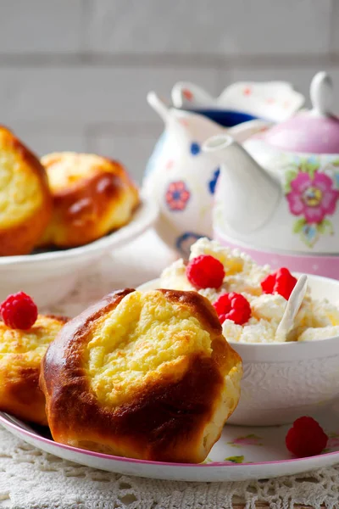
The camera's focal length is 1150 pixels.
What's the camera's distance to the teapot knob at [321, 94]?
Maybe 72.1 cm.
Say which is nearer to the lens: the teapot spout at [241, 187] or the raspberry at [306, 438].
Going with the raspberry.
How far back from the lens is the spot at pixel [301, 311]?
About 56.6 cm from the camera.
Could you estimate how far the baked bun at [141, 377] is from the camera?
Its depth is about 51.9 cm.
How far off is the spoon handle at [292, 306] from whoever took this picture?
Depth: 55.7 cm.
